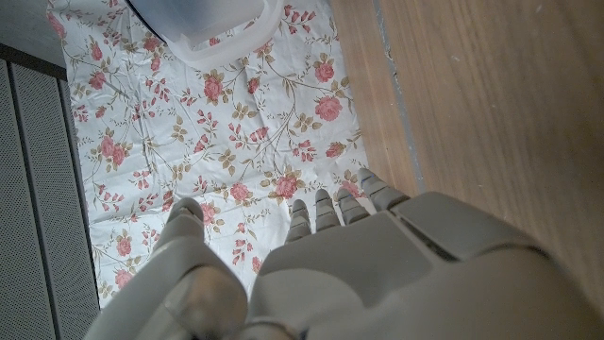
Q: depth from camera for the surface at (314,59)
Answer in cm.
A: Around 55 centimetres.
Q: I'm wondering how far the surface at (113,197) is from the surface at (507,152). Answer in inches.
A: Around 34 inches.
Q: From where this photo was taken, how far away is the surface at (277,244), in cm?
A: Depth: 54 centimetres.
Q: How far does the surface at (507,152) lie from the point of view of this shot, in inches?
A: It's roughly 5 inches from the lens.
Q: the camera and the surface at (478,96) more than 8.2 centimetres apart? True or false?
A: True
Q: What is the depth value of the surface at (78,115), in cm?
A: The camera is 68 centimetres from the surface at (78,115).
